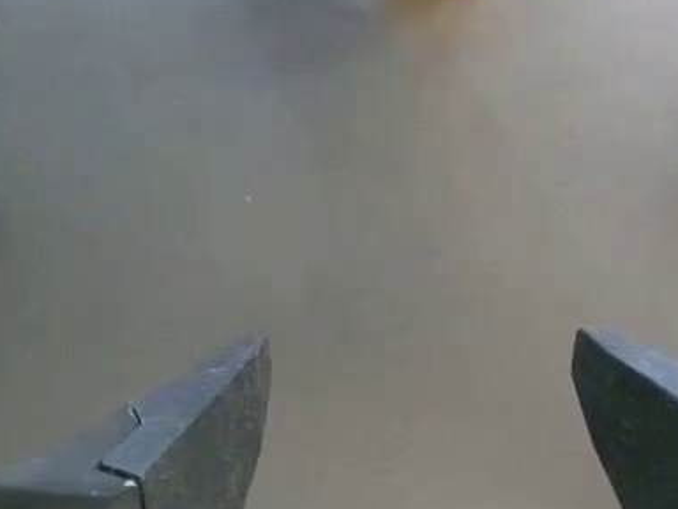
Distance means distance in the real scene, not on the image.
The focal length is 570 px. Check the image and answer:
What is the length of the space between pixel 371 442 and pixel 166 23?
0.20 metres

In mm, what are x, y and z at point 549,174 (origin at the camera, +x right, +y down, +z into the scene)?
(98, -37, 259)

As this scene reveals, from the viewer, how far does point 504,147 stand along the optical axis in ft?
0.85

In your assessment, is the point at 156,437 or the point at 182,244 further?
the point at 182,244

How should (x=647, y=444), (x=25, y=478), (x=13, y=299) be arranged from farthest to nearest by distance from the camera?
(x=13, y=299) > (x=647, y=444) > (x=25, y=478)

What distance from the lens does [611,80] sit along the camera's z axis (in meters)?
0.26

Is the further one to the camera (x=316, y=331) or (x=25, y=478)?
(x=316, y=331)

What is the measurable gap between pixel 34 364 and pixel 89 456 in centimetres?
21.0

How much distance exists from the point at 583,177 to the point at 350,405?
14.9cm

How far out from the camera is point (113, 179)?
251 millimetres

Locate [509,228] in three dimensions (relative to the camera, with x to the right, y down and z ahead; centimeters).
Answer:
(7.8, -1.2, 25.7)

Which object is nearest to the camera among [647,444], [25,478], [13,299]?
[25,478]

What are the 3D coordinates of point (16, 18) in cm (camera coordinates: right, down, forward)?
(-13.4, -9.8, 25.2)

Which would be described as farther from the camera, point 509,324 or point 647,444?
point 509,324

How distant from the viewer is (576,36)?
26.3 cm

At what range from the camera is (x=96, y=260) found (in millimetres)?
249

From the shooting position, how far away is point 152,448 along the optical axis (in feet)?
0.21

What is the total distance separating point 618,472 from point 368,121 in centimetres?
19.5

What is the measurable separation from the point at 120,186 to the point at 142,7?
7.7 centimetres

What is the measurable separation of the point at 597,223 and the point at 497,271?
2.11 inches

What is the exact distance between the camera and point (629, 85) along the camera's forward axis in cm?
26.3

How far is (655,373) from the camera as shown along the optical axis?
8.2cm

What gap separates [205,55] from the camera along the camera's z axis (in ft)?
0.83
